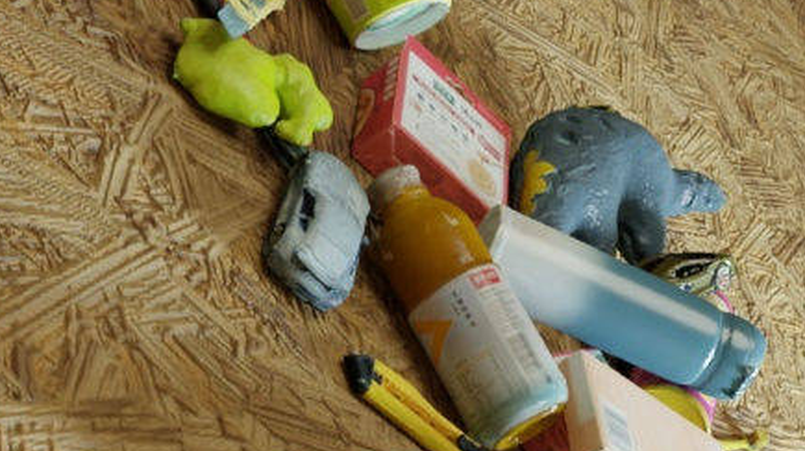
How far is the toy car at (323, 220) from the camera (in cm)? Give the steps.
Opposite edges: (344, 163), (298, 299)
True size across the line of sight ≈ 8.6 cm
Size in pixels = √((344 - 298)² + (299 - 163)²) = 144 px
Focal length ≈ 1700 px
Distance from the camera = focal length · true size / size in pixels = 1700 · 8.6 / 144 = 101.5 cm
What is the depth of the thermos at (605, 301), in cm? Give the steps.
Opposite edges: (480, 234), (762, 365)
True size across the line of sight ≈ 21.4 cm
Size in pixels = √((762 - 480)² + (365 - 234)²) = 311 px
Distance from the camera = focal length · true size / size in pixels = 1700 · 21.4 / 311 = 117.0 cm
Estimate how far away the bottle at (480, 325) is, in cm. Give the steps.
Opposite edges: (391, 167), (532, 436)
True size across the line of sight ≈ 19.2 cm
Size in pixels = √((532 - 391)² + (436 - 167)²) = 304 px
Distance from the camera = focal length · true size / size in pixels = 1700 · 19.2 / 304 = 107.4 cm
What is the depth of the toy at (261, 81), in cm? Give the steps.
Opposite edges: (177, 49), (332, 123)
True size across the line of sight ≈ 10.5 cm
Size in pixels = √((332 - 177)² + (123 - 49)²) = 172 px
Distance from the camera = focal length · true size / size in pixels = 1700 · 10.5 / 172 = 103.8 cm
